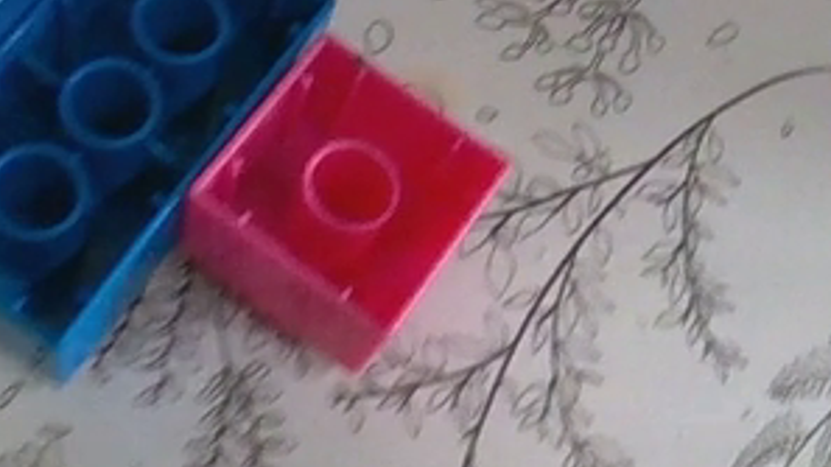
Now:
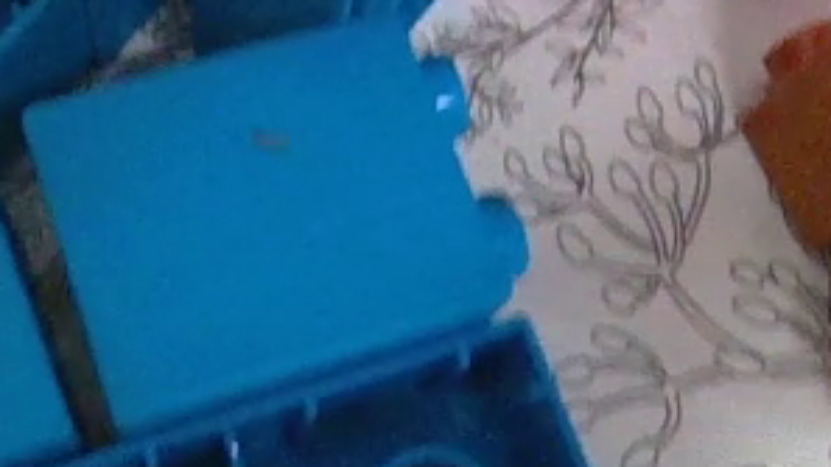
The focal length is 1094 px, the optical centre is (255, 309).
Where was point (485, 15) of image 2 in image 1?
out of view
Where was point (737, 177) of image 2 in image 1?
out of view
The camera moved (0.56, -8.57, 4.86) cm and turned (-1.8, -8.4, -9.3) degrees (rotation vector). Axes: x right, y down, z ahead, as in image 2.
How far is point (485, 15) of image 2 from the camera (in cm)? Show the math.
Match in image 1: out of view, so can't triangulate
Depth ≈ 14.4 cm
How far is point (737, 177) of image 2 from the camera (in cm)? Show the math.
Match in image 1: out of view, so can't triangulate
Depth ≈ 13.9 cm
